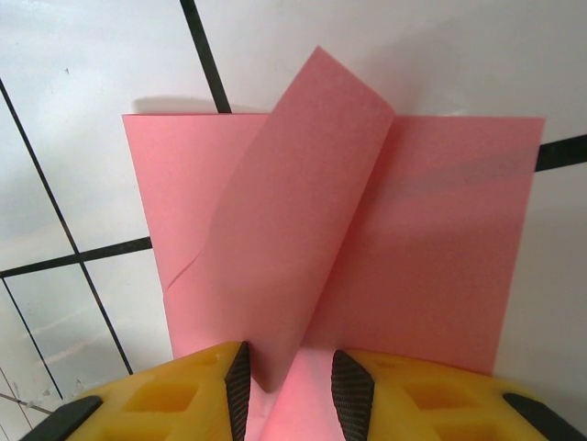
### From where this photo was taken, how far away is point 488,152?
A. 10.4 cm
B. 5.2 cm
B.

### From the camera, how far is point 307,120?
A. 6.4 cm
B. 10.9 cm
A.

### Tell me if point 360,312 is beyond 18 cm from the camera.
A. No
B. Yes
A.

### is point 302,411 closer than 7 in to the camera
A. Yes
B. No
A.

